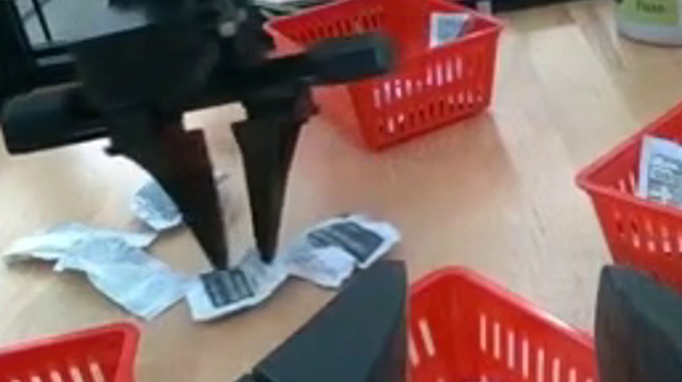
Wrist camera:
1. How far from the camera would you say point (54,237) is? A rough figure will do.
50 cm.
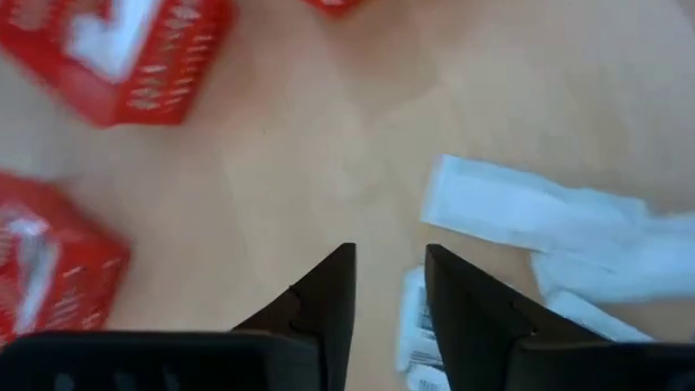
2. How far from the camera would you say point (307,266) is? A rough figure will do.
21 cm.
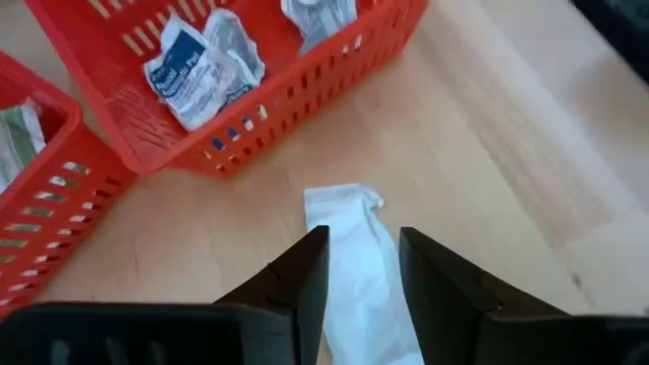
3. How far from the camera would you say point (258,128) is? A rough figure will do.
15 cm.
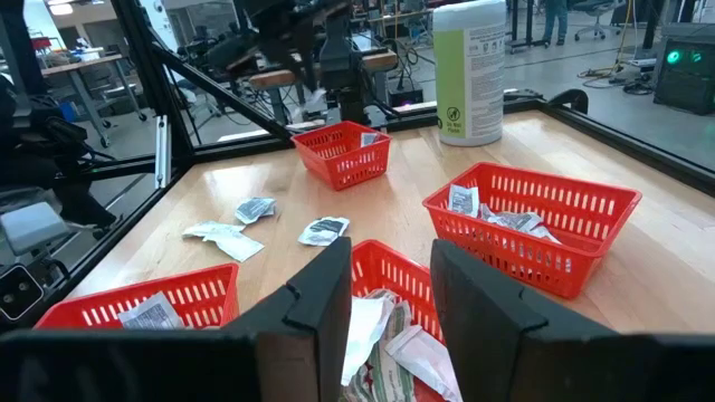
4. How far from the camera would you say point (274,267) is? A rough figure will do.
39 cm.
